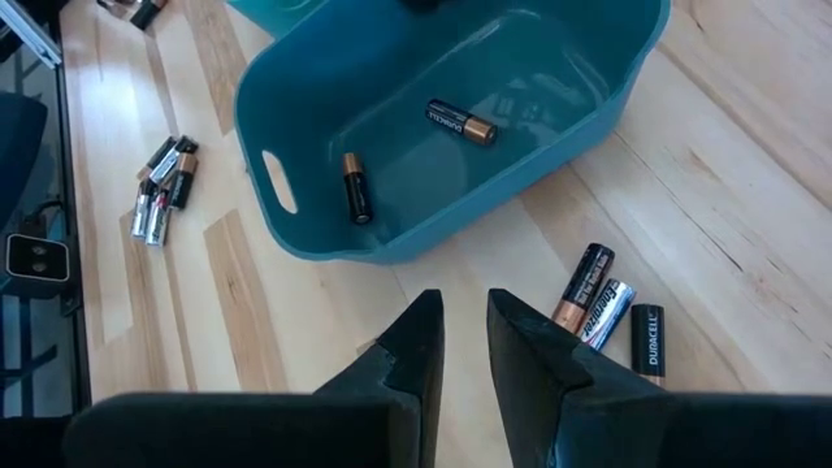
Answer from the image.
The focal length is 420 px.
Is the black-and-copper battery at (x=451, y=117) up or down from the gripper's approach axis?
up
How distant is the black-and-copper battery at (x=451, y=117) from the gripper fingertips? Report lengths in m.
0.185
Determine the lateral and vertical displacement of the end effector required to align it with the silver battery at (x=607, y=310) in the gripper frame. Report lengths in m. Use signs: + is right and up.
(0.079, -0.049)
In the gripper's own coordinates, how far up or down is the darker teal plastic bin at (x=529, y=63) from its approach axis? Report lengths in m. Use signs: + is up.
0.066
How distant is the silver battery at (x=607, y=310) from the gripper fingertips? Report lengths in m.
0.125
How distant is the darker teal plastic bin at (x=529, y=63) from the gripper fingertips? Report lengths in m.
0.213
